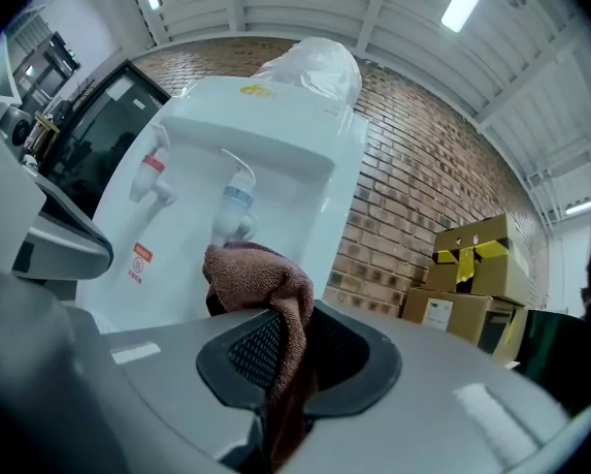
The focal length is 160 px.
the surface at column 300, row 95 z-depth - 15.0 cm
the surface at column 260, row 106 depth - 14.2 cm
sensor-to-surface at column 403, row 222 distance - 58.4 cm
